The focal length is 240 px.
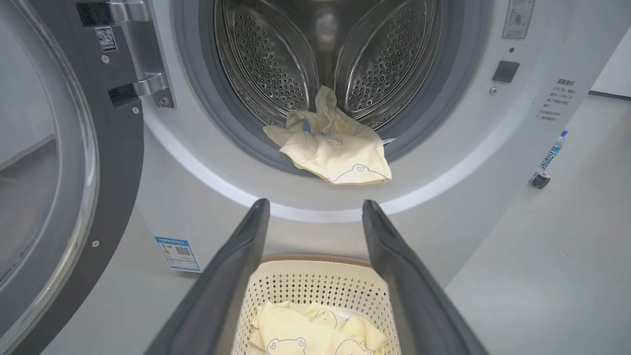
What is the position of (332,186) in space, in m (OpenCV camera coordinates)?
(0.028, 0.023, 0.366)

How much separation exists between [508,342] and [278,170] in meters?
0.55

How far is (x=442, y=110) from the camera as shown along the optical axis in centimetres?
28.1

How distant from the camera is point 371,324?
1.406 ft

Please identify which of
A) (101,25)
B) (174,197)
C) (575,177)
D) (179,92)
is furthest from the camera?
(575,177)

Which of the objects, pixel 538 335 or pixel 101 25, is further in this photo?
pixel 538 335

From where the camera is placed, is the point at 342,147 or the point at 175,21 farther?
the point at 342,147

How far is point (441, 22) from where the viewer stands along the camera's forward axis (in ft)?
0.82

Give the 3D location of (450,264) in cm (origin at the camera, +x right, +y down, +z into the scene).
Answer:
(24.4, 16.4, 42.6)

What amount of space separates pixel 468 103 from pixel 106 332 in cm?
67.0

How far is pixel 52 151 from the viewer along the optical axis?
183mm

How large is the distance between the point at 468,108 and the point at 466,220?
0.570ft

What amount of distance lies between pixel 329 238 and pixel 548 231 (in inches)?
29.42

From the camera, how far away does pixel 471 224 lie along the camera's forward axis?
36.5 cm

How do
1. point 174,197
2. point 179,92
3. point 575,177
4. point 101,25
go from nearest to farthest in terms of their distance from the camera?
point 101,25 → point 179,92 → point 174,197 → point 575,177

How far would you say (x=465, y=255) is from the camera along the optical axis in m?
0.41

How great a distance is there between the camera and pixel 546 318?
1.605ft

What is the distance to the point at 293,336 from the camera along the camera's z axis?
371 millimetres

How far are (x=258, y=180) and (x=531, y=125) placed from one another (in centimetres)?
35.2

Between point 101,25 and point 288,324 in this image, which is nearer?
point 101,25

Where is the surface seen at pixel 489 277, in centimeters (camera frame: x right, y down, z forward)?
(42.0, 25.2, 56.5)

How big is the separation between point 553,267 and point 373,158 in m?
0.67

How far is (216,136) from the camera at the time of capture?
1.068 feet
